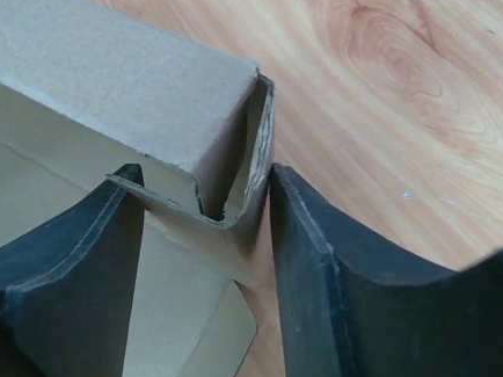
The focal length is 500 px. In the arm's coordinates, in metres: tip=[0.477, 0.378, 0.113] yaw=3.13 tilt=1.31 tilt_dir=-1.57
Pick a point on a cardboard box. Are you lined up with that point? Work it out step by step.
Cardboard box: at (60, 91)
Going straight down, the gripper lands at: (184, 180)
Error right in the image: about -0.020 m
Error up in the image: about 0.003 m
Image right, in the arm's axes = (cos(yaw), sin(yaw)) = (cos(3.13), sin(3.13)) = (-1.000, 0.012)
Image up, in the arm's axes = (-sin(yaw), cos(yaw)) = (-0.012, -1.000)
Move = error right * image right + error up * image up = -0.020 * (-1.000, 0.012) + 0.003 * (-0.012, -1.000) = (0.020, -0.003) m
Goal = tip + move = (0.477, 0.378) + (0.020, -0.003) = (0.497, 0.375) m
Distance to move = sqrt(0.020^2 + (-0.003)^2) = 0.02022 m
Lined up (within 0.02 m)? 0.02022 >= 0.02, so no
